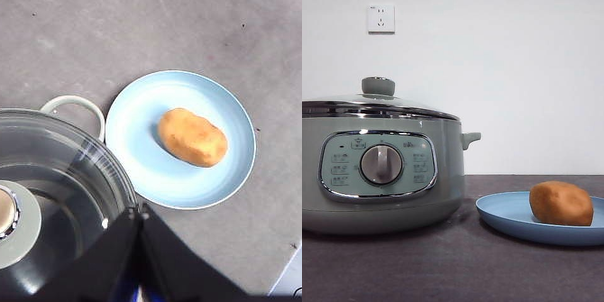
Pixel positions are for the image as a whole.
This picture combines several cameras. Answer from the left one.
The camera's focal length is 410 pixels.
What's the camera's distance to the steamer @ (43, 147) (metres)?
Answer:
About 0.406 metres
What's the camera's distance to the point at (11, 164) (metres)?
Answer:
About 0.408 metres
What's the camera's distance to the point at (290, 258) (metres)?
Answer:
About 0.522 metres
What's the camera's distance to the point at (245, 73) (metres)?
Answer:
About 0.620 metres
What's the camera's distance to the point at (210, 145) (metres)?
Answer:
About 0.503 metres
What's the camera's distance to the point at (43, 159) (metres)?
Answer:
About 0.413 metres
